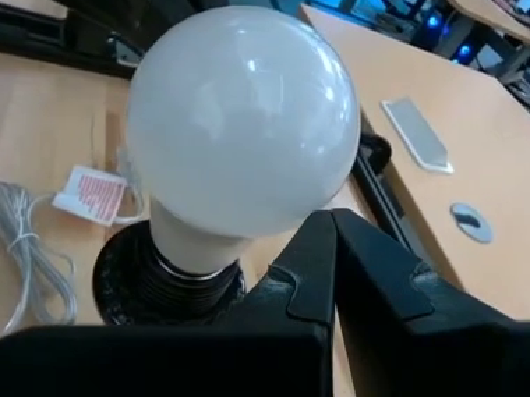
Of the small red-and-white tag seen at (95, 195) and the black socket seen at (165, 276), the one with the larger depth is the small red-and-white tag.
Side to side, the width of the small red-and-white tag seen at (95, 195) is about 0.05 metres.
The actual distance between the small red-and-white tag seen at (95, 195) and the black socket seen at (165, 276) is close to 0.30 metres.
